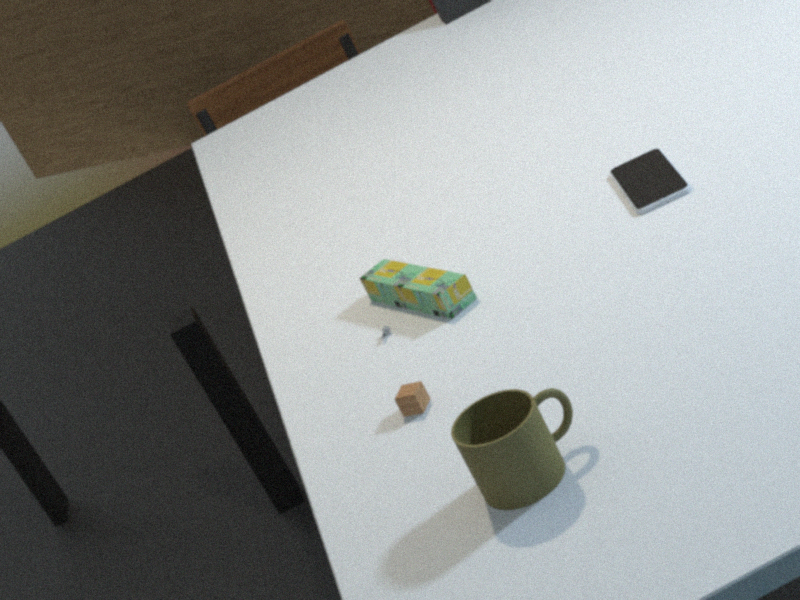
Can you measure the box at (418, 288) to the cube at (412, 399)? 24 centimeters.
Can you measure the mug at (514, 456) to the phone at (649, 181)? 62 centimeters.
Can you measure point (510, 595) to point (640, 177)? 77 centimeters.
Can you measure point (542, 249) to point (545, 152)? 31 centimeters.
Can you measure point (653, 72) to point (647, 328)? 74 centimeters.
